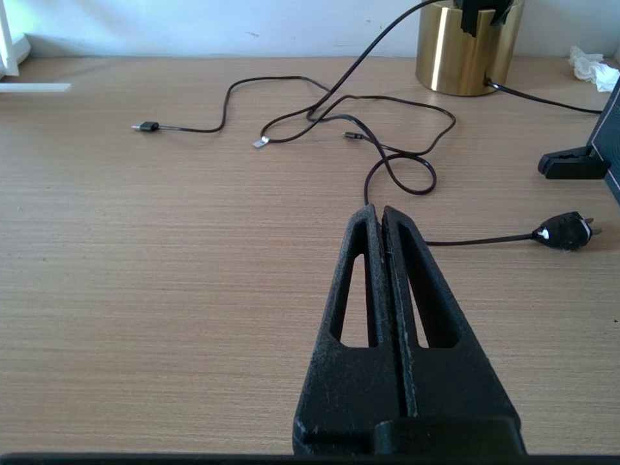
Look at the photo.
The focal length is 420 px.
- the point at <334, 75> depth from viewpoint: 568 millimetres.
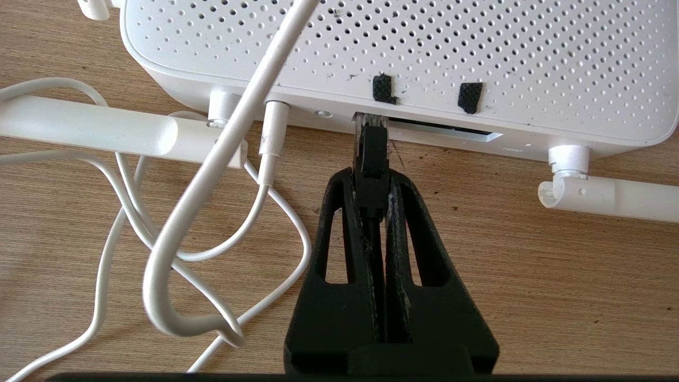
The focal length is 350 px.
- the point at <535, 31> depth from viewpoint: 122 millimetres.
